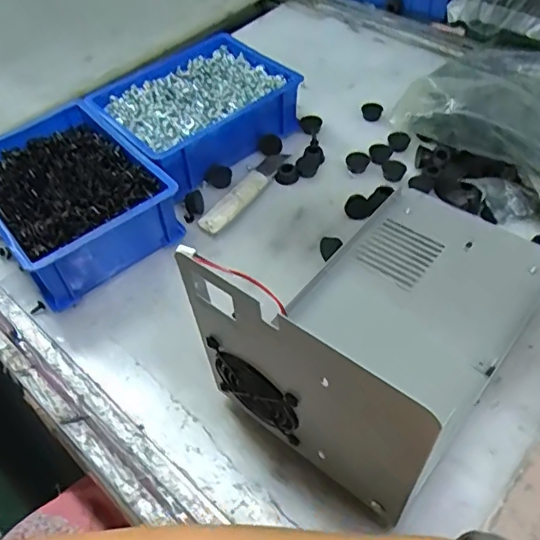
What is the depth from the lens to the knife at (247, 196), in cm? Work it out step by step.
Edge pixels: (204, 231), (287, 154)
Actual size across the line of sight ≈ 11.6 cm
Size in the image = √((287 − 204)² + (231 − 154)²) = 113 px
Focal length ≈ 540 px
Depth = focal length × actual size / size in the image = 540 × 11.6 / 113 = 55.4 cm
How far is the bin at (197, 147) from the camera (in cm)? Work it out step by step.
Edge pixels: (86, 102), (302, 77)
Actual size across the line of sight ≈ 24.2 cm
Size in the image = √((302 − 86)² + (102 − 77)²) = 217 px
Depth = focal length × actual size / size in the image = 540 × 24.2 / 217 = 60.2 cm
